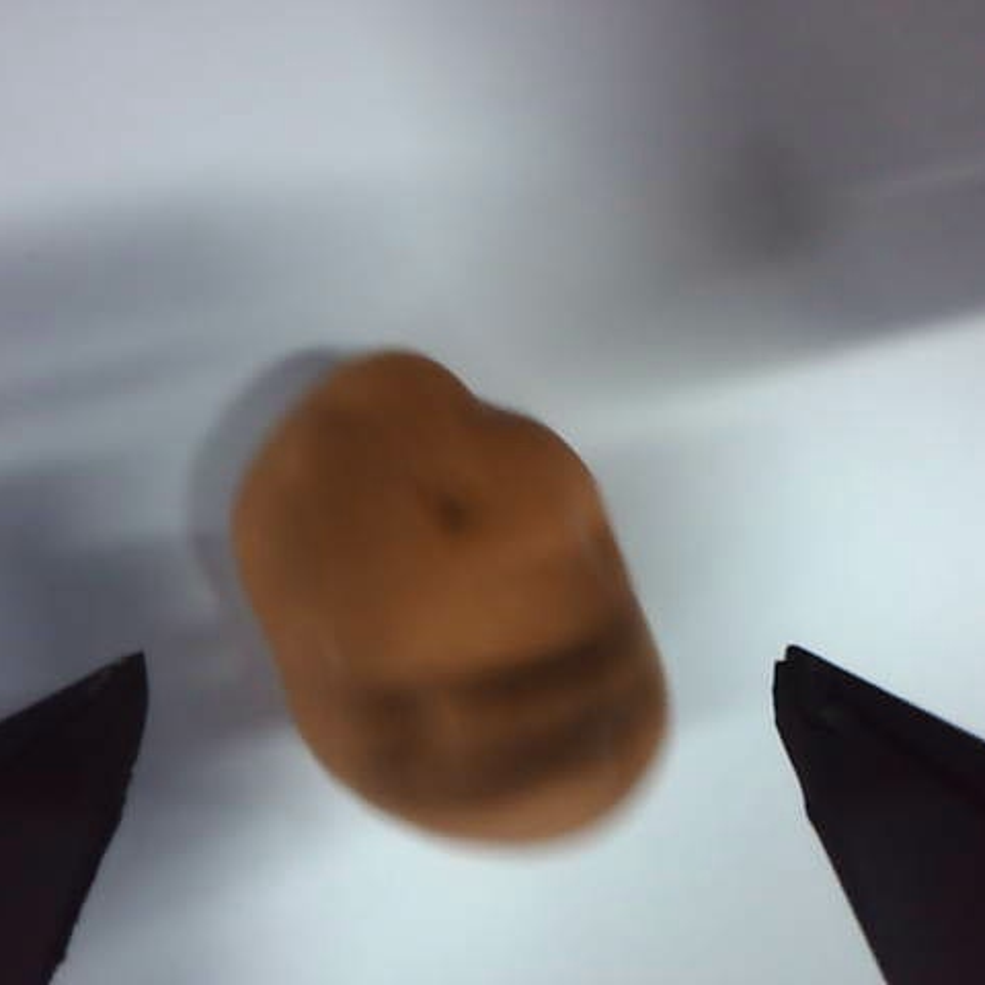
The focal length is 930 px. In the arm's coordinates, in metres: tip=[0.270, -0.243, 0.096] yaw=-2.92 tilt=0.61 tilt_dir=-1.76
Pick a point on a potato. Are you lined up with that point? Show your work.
Potato: pixel (444, 592)
Spot straight below the gripper: (420, 681)
Offset right in the picture ≈ 0.004 m
Offset up in the picture ≈ 0.016 m
Picture right, in the arm's axes = (cos(yaw), sin(yaw)) = (cos(-2.92), sin(-2.92)) = (-0.976, -0.220)
Picture up, in the arm's axes = (-sin(yaw), cos(yaw)) = (0.220, -0.976)
Move = offset right × picture right + offset up × picture up = 0.004 × (-0.976, -0.220) + 0.016 × (0.220, -0.976) = (0.000, -0.016) m
Target = tip + move = (0.270, -0.243) + (0.000, -0.016) = (0.270, -0.259) m
Distance to move = √(0.000² + (-0.016)²) = 0.016 m
Lined up (within 0.02 m)? 0.016 < 0.02, so yes
